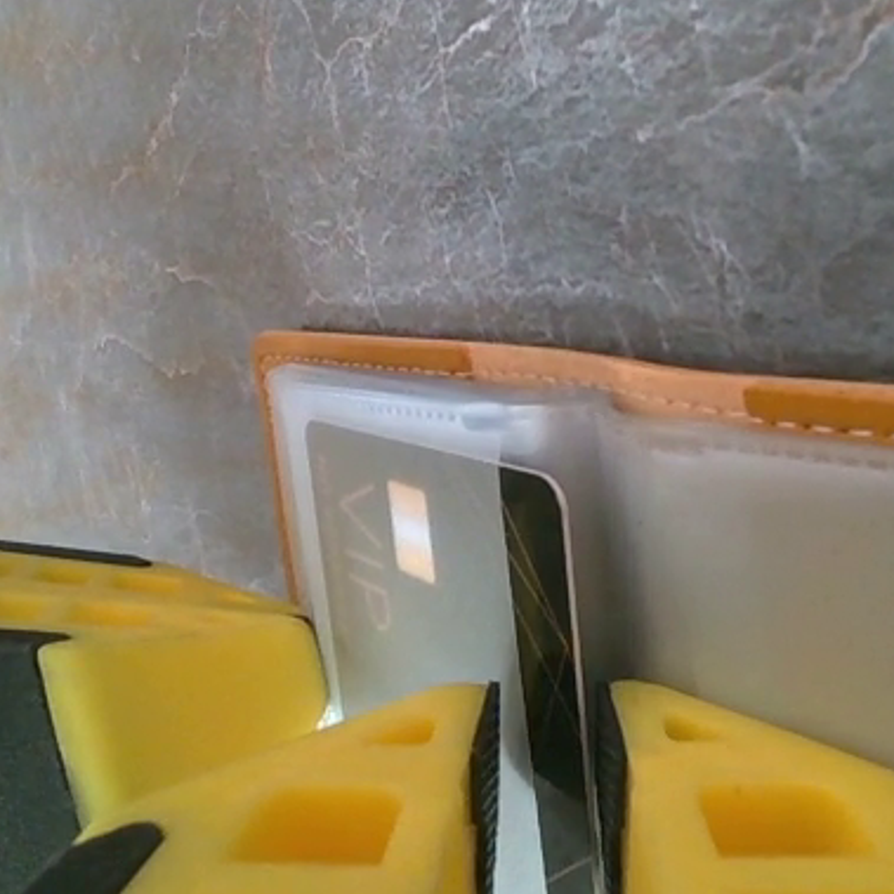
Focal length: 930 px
**In the direction the gripper is pointing, how far off is the whitish-silver card at (409, 550), in cm? Number only.**
2.0

**How far above or below the gripper's pointing line does the black card at (543, 597) sit in the in-hand camera, in cm? Number only. Positive means up.**
+1.4

**Looking at this frame, should the TCP go left to align with the whitish-silver card at (409, 550)? Reply YES or NO.**
YES.

